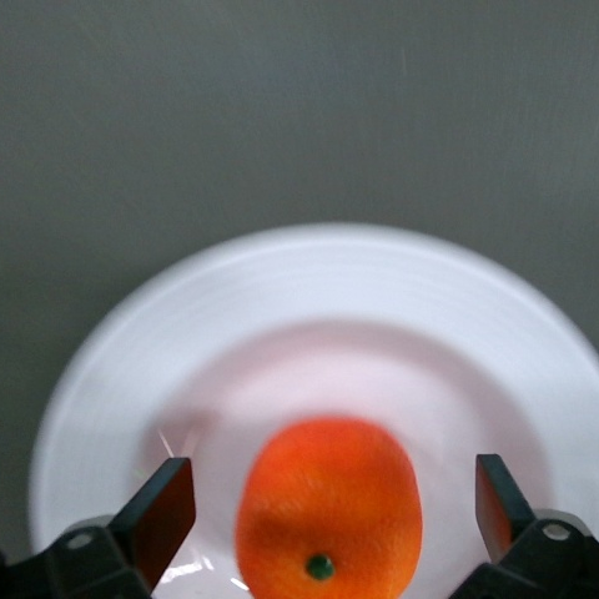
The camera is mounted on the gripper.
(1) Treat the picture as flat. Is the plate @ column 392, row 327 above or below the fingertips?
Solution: above
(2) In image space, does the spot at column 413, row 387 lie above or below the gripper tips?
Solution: above
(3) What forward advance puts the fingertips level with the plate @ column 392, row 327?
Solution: 0.7 inches
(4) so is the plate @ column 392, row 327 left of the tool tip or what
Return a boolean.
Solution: false
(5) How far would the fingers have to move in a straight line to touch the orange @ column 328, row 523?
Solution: 0.8 inches
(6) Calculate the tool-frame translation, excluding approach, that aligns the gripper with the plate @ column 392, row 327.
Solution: right 0.8 inches, up 2.1 inches
